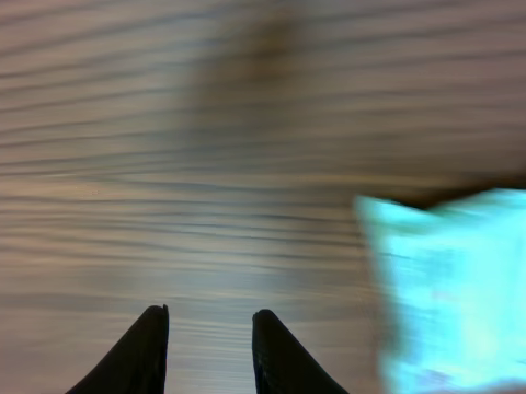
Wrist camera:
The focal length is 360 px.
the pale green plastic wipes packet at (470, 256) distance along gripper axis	4 cm.
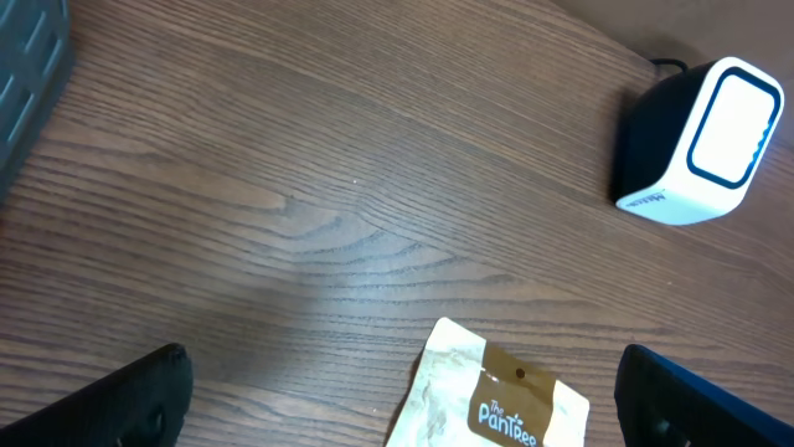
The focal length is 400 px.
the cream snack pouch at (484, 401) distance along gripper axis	13 cm.
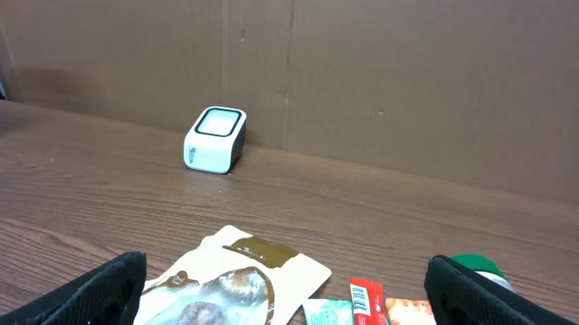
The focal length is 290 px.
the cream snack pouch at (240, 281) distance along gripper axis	14 cm.
